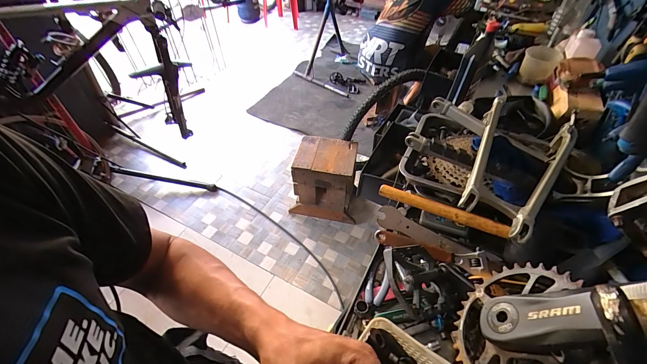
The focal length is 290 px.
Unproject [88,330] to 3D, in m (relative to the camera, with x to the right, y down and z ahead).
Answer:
(-0.164, 0.104, 0.203)

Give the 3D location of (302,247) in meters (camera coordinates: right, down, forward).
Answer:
(-0.111, 0.352, 1.569)

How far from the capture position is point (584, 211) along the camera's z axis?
1.756 ft

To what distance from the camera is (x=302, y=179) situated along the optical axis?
1.480 meters

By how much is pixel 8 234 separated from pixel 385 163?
3.173ft

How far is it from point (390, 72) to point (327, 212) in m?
0.942

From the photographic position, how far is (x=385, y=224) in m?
0.612

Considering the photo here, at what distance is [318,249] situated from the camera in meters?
1.556

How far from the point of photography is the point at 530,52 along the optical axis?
100.9 centimetres

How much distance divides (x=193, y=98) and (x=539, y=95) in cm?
245.1

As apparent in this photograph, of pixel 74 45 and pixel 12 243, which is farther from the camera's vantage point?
pixel 74 45

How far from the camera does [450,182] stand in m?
0.634

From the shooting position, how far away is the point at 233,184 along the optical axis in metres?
1.852

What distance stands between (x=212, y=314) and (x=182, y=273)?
0.068 metres

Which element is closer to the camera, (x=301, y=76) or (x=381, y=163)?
(x=381, y=163)

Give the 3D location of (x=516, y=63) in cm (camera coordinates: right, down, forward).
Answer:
(72.1, -44.2, 108.7)

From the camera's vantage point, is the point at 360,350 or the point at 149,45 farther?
the point at 149,45

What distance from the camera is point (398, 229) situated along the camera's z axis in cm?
60.7

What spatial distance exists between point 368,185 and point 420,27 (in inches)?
46.88

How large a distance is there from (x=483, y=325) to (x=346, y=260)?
4.112 feet

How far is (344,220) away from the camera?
5.385ft

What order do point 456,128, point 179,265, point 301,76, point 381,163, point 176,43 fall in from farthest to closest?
point 301,76 > point 176,43 > point 381,163 > point 456,128 > point 179,265

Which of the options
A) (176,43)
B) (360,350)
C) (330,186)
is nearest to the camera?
(360,350)
